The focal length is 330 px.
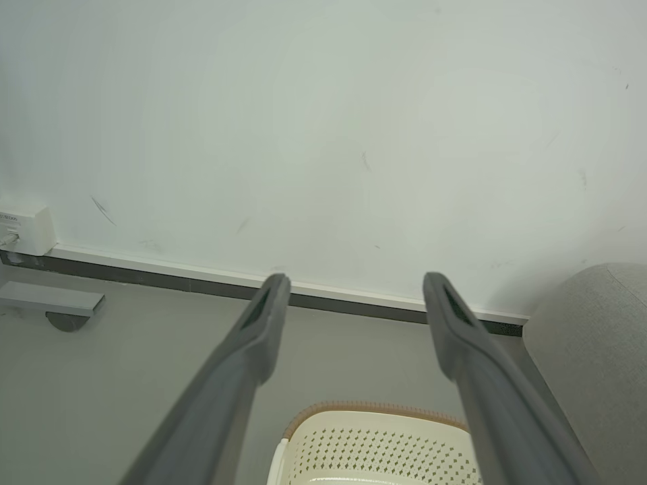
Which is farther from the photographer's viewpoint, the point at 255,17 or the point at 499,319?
the point at 499,319

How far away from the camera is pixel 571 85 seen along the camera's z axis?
20.62 inches

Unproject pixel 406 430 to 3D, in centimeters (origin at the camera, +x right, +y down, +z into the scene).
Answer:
(11.8, 26.7, 44.8)

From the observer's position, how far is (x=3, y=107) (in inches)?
22.39

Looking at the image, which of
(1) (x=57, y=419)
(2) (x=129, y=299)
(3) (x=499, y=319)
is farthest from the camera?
(3) (x=499, y=319)

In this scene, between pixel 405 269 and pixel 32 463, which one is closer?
pixel 32 463

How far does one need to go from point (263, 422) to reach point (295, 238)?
0.347m

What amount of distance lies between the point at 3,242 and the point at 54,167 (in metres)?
0.171

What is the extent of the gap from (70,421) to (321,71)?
25.91 inches

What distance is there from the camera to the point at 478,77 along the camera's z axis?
52.4 cm

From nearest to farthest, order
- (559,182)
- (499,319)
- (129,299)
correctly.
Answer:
(559,182) < (129,299) < (499,319)

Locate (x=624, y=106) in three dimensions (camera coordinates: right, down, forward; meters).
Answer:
(0.527, -0.242, 0.534)

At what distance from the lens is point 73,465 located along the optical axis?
0.449m

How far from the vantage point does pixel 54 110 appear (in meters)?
0.571

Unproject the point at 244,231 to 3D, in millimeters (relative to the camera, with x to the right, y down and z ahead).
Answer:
(-158, -22, 686)

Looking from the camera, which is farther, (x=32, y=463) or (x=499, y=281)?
(x=499, y=281)

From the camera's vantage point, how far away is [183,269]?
729mm

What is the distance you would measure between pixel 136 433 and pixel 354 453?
1.084 feet

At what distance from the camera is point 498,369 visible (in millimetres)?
66

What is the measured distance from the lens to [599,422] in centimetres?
45.9

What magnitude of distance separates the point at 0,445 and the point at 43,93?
21.03 inches

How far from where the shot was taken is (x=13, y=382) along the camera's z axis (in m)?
0.527

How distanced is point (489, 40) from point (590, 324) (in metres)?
0.493
